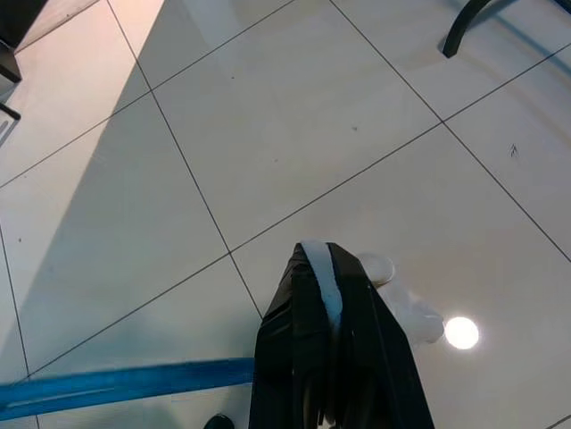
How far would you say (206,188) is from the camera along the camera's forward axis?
2.668 feet

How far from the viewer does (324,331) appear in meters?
0.068

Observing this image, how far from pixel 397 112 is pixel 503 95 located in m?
0.204

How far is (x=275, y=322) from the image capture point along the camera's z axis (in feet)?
0.241

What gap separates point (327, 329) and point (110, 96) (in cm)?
107.6

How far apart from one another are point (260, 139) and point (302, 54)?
0.770 feet

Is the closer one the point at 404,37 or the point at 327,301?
the point at 327,301

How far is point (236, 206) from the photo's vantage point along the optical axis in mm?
783

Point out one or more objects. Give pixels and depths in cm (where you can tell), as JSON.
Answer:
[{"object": "blue hanger bar", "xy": [125, 382]}, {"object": "dark curved rack leg", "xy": [459, 29], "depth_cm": 72.1}]

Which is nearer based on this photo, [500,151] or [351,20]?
[500,151]

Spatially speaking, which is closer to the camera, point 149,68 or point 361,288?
point 361,288

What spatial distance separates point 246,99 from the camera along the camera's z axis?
0.855m

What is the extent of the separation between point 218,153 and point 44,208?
48.2 cm

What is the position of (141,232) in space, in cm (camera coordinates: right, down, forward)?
(-32.7, 5.0, 82.0)

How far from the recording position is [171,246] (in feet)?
2.600

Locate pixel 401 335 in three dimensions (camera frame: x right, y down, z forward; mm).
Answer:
(23, 25, 71)

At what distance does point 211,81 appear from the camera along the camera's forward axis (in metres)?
0.896

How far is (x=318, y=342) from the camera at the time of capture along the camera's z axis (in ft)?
0.217
